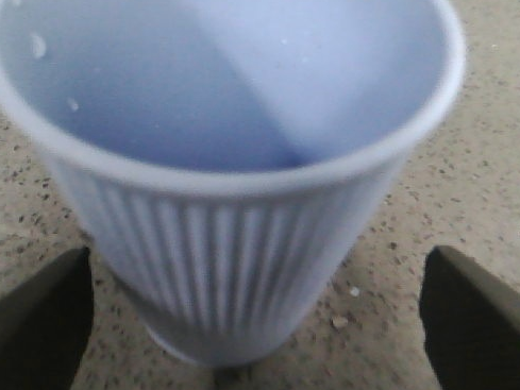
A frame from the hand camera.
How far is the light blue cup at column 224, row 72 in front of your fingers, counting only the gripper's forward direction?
About 0.046 meters.
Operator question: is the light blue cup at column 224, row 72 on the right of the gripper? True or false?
False.
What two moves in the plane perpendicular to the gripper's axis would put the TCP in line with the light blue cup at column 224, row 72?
Left by 0.011 meters, up by 0.038 meters.
